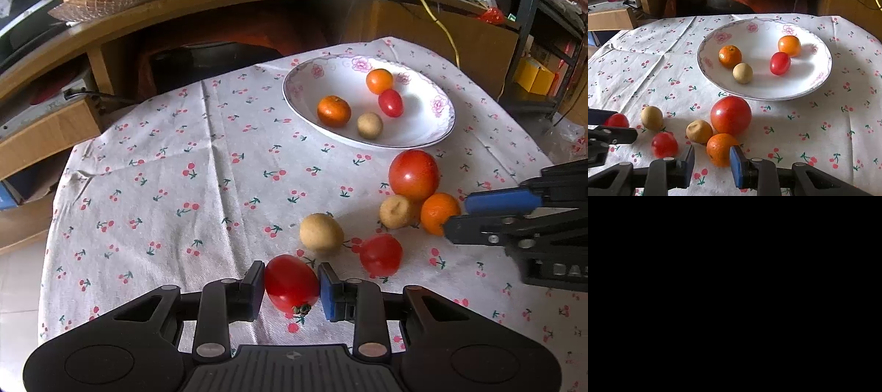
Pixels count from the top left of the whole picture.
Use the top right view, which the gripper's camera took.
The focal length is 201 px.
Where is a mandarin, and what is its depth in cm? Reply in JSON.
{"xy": [720, 148], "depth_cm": 17.3}
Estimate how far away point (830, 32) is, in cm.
29.7
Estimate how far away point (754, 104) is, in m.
0.24
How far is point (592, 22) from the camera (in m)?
0.47
